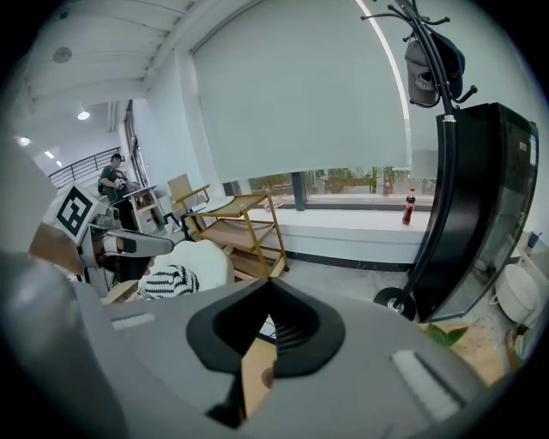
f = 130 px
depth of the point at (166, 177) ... 1621 mm.
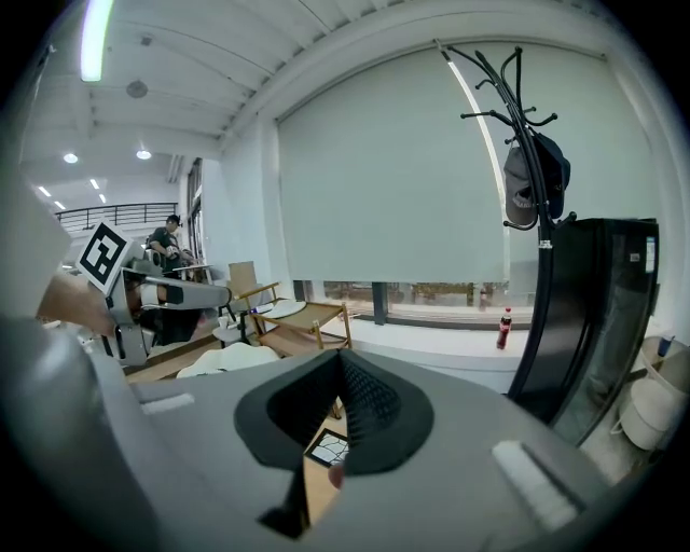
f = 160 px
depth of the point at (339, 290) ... 1457 mm.
